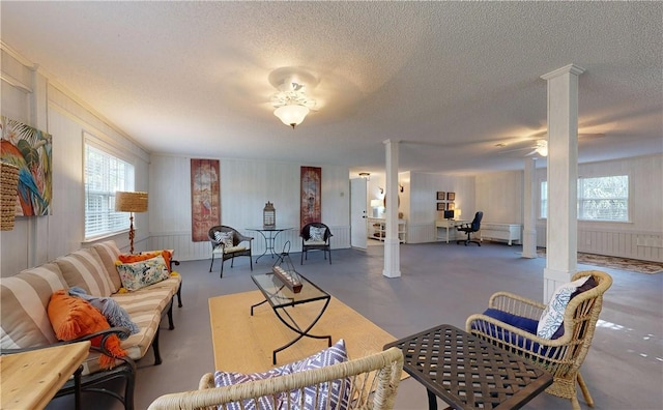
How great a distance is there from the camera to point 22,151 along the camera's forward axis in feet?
6.19

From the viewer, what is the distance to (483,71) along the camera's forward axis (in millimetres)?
2150

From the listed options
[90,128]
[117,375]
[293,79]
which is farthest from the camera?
[90,128]

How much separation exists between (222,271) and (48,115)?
121 inches

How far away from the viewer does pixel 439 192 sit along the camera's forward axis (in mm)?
8820

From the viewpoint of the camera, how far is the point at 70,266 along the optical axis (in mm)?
2037

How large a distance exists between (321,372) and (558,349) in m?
1.55

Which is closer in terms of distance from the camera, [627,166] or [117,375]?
[117,375]

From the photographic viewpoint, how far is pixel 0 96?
5.78 feet

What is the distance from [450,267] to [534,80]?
12.3 feet

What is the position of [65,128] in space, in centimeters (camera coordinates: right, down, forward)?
(-253, -72, 249)

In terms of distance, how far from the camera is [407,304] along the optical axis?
10.6ft

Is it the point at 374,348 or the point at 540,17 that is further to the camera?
the point at 374,348

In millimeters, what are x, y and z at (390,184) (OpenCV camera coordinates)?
(967, -334, 4328)

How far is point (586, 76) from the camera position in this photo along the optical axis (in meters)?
2.20

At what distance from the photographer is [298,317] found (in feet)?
9.68

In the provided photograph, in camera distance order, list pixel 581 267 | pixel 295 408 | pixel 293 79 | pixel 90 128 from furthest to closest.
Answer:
pixel 581 267 > pixel 90 128 > pixel 293 79 > pixel 295 408

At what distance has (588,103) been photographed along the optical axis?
2.77 metres

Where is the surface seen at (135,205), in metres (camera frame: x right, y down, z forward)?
(-2.44, 0.01, 3.26)

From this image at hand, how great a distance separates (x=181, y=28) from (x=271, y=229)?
4.21m

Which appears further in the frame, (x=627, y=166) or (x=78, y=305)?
(x=627, y=166)

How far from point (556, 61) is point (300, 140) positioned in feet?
10.7

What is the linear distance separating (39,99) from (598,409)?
4530mm
